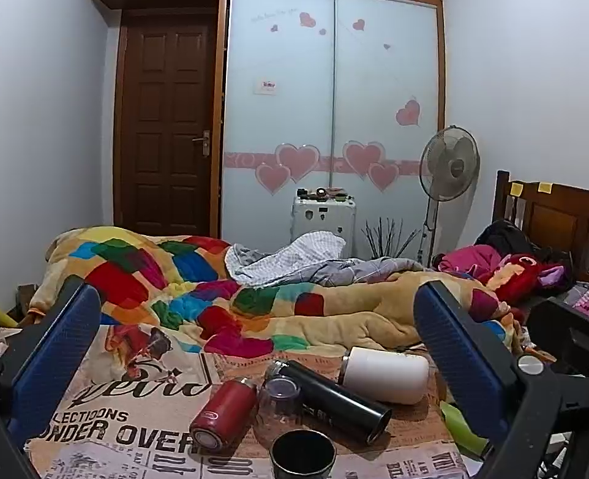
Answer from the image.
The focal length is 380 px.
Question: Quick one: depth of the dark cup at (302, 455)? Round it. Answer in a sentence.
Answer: In this image, the depth of the dark cup at (302, 455) is roughly 0.4 m.

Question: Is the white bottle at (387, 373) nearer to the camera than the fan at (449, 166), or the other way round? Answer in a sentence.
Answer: Between the fan at (449, 166) and the white bottle at (387, 373), the one more in the foreground is the white bottle.

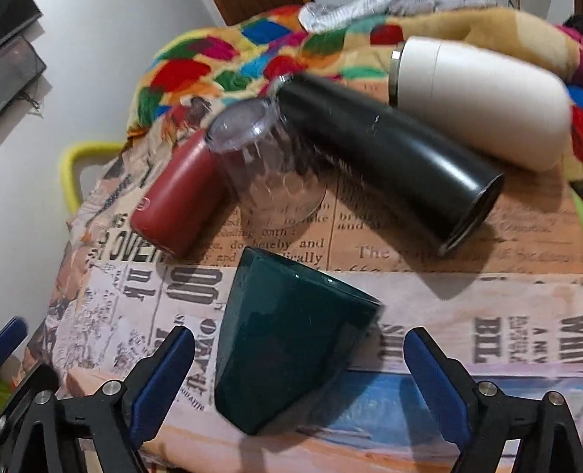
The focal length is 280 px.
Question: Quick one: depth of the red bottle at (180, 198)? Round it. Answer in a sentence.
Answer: In this image, the depth of the red bottle at (180, 198) is roughly 0.2 m.

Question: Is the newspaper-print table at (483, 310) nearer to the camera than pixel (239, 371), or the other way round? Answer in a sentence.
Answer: Between pixel (239, 371) and the newspaper-print table at (483, 310), the one more in the foreground is pixel (239, 371).

